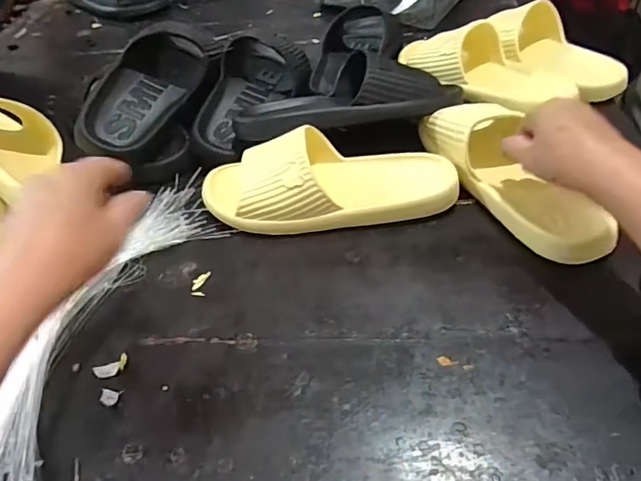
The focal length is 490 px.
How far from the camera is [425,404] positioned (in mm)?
349

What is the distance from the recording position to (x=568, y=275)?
1.338 ft

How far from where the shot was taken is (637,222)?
1.084 ft

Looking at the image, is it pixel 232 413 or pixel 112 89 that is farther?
pixel 112 89

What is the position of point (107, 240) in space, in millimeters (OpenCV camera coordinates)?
(-128, 0, 299)

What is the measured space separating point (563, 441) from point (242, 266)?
284 millimetres

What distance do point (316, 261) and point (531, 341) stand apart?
0.19 m

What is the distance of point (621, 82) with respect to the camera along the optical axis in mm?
592

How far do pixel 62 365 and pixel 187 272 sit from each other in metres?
0.12

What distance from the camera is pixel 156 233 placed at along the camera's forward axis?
0.48 meters

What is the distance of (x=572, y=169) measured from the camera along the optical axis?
1.198 ft

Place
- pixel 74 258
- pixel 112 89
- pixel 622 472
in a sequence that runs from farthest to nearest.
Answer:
pixel 112 89 → pixel 622 472 → pixel 74 258

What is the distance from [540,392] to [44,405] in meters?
0.36

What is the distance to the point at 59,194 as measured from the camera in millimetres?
290

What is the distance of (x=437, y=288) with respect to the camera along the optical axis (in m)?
0.41

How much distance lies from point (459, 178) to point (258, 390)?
281 millimetres

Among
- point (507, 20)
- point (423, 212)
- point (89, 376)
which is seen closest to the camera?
point (89, 376)

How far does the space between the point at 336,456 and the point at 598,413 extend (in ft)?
0.58

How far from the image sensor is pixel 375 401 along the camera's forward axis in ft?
1.16

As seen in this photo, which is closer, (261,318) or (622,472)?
(622,472)

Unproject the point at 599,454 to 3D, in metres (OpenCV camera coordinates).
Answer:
(0.176, 0.135, 0.315)

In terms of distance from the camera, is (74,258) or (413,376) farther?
(413,376)

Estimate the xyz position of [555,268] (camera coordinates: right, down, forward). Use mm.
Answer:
(197, 23, 414)
